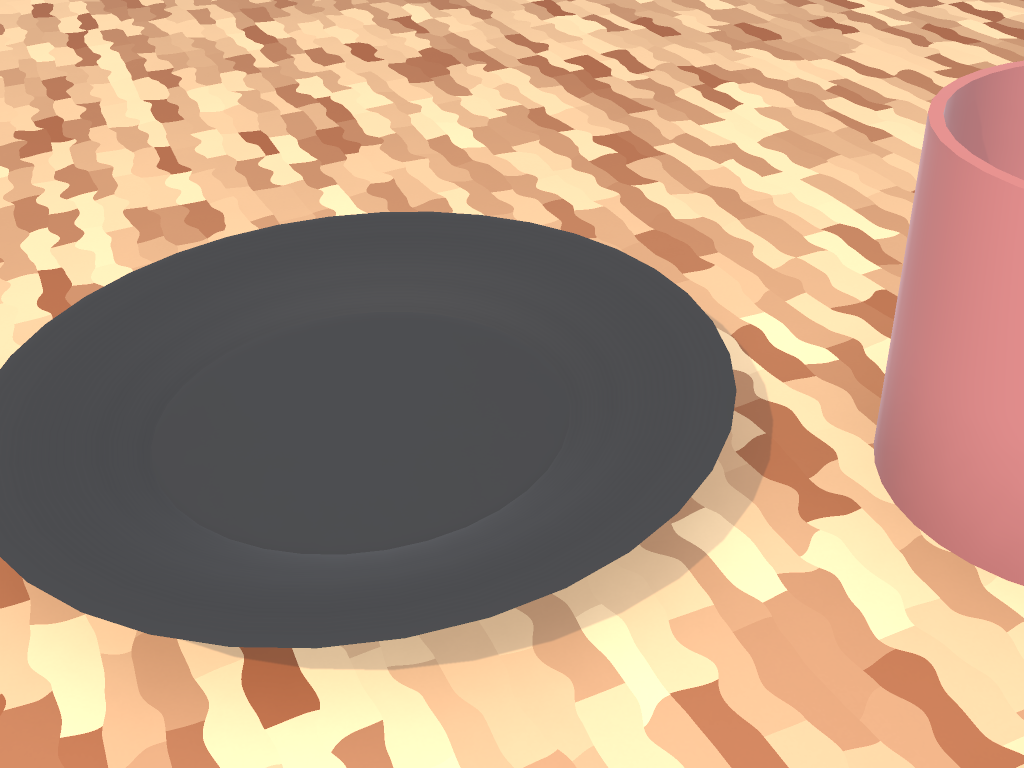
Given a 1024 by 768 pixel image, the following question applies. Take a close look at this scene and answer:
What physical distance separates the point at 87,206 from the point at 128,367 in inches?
5.38

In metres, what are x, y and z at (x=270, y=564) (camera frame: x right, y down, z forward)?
(-0.051, 0.038, 0.248)

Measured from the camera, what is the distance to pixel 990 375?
0.751ft

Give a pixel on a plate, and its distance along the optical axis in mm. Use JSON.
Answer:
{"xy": [355, 429], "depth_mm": 294}

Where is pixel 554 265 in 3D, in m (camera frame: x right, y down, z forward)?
(0.012, -0.035, 0.342)

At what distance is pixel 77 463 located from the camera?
27.5 cm

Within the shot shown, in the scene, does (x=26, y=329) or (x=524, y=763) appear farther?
(x=26, y=329)

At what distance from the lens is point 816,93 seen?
0.49 m

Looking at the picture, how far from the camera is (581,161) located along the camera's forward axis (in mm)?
440

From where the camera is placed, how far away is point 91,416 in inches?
11.51

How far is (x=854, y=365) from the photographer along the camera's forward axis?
317mm

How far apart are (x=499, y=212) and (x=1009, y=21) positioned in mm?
310

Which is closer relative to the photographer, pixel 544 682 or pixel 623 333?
pixel 544 682

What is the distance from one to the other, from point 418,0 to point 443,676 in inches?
18.96

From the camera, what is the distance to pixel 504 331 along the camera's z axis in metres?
0.33

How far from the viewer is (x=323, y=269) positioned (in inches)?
13.84

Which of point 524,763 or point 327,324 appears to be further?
point 327,324

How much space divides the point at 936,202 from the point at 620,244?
15.8cm
